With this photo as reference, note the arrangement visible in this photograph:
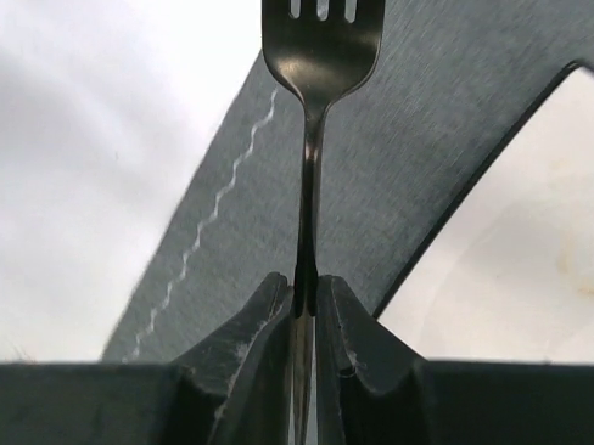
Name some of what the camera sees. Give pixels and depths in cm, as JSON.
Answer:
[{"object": "fork", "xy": [314, 52], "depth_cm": 11.5}]

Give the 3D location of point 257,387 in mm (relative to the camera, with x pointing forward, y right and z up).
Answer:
(70, -6, -24)

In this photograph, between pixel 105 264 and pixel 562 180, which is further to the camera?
pixel 105 264

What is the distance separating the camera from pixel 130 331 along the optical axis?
0.314 metres

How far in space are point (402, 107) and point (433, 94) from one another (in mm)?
18

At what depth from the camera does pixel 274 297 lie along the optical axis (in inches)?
4.66

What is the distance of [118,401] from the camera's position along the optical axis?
3.2 centimetres

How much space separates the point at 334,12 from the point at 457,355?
21.7cm

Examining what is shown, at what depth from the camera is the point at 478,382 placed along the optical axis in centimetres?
3.2

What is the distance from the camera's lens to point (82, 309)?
0.317m

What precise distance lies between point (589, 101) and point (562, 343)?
5.14 inches

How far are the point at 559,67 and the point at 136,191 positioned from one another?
243 mm

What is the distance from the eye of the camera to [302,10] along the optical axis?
11.0 cm

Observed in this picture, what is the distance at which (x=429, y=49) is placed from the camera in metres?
0.244

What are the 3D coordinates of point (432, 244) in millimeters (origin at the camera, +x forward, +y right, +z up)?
(255, 73, -12)

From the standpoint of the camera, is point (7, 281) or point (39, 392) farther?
point (7, 281)

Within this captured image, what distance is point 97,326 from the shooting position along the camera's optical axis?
0.318 m

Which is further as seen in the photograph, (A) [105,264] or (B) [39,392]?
(A) [105,264]
